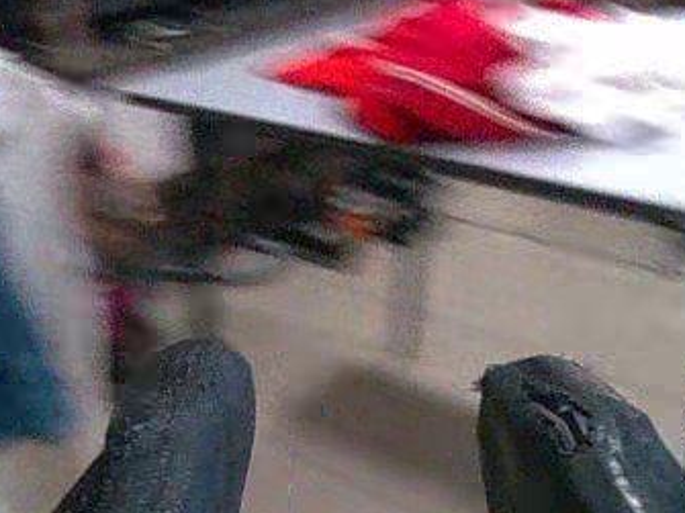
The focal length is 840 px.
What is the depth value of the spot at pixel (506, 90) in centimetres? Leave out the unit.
79.2
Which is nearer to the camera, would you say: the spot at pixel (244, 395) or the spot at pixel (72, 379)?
spot at pixel (244, 395)
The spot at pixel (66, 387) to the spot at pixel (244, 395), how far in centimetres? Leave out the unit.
78.4
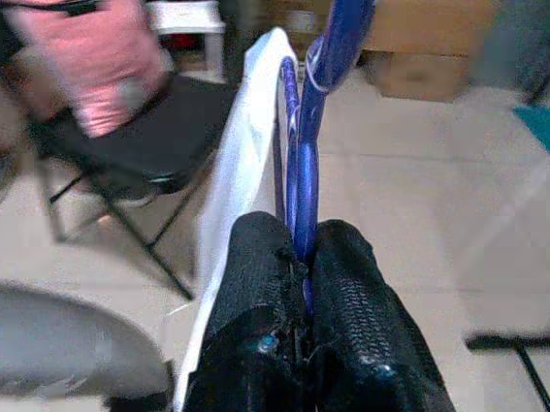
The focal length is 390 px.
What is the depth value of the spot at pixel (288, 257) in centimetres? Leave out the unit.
7.3
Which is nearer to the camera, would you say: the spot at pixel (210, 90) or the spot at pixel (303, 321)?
spot at pixel (303, 321)
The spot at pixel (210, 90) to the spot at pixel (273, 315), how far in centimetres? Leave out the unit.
95.9
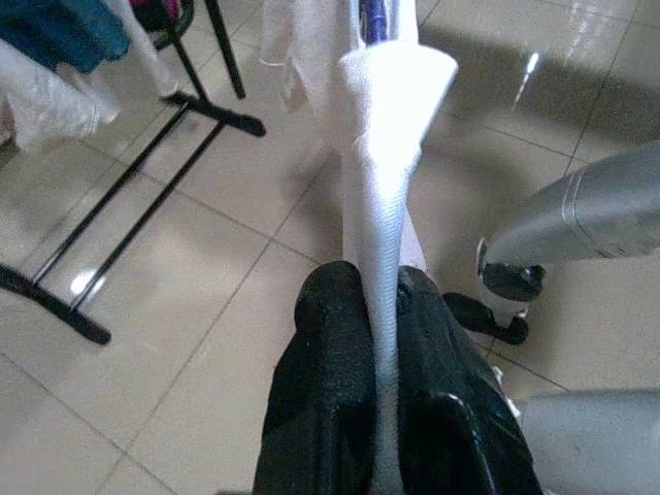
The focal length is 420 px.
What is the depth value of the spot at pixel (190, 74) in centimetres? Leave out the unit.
102.6
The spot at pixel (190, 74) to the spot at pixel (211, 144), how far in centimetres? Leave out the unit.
17.8
